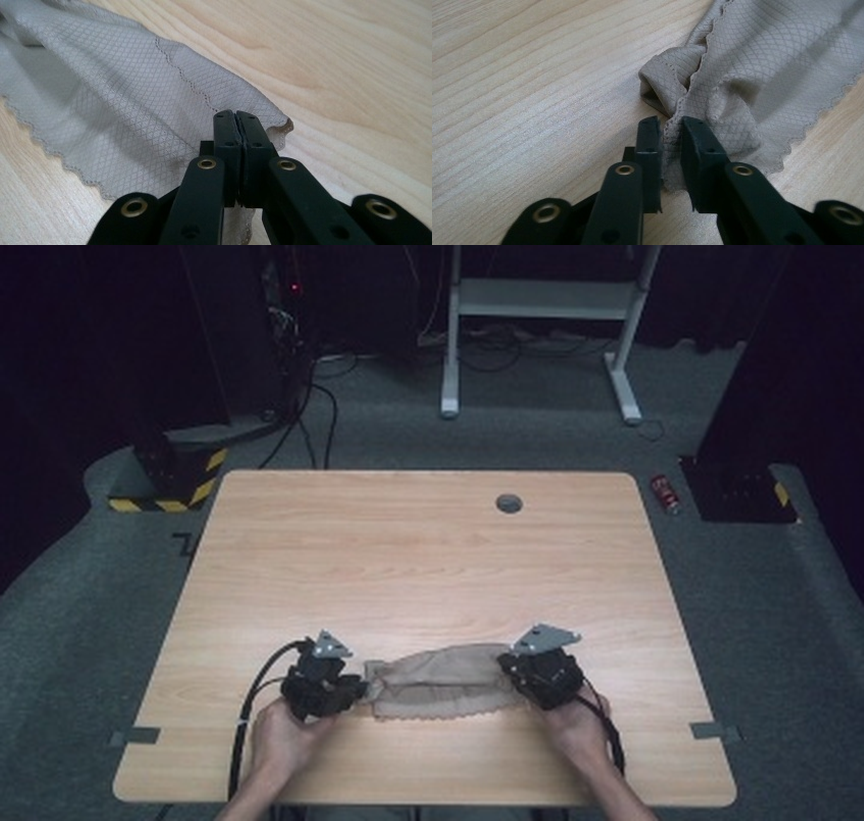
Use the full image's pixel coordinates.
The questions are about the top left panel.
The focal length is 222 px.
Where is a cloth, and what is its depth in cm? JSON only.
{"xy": [102, 102], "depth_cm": 11.6}
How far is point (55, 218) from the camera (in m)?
0.111
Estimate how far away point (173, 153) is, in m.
0.103
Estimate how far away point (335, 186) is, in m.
0.127
